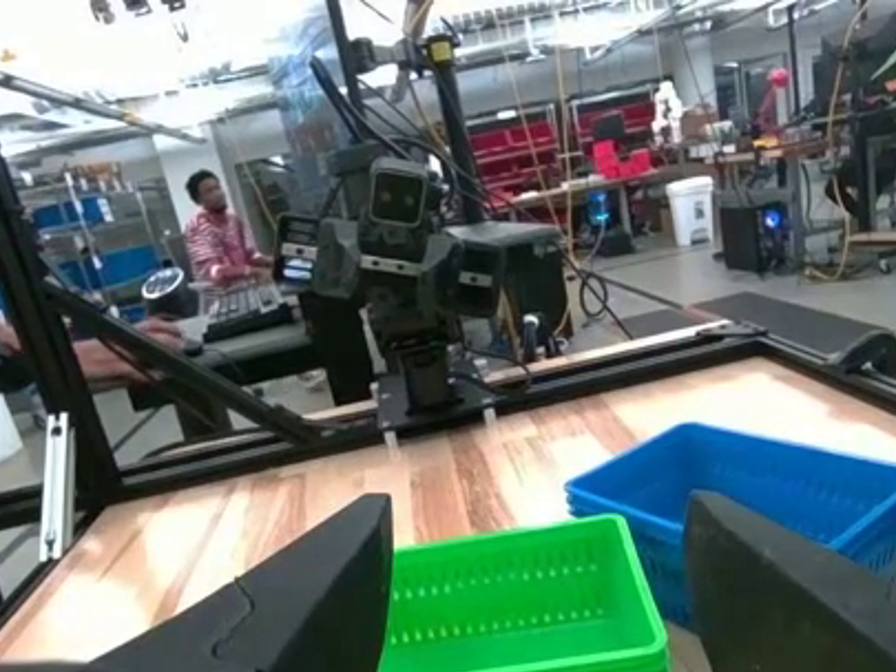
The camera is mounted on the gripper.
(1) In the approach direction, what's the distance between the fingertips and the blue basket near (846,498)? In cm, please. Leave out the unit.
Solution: 24.1
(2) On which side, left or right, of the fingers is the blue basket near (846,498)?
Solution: right
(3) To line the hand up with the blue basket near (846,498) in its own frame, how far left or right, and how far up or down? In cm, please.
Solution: right: 18.9, then down: 12.6
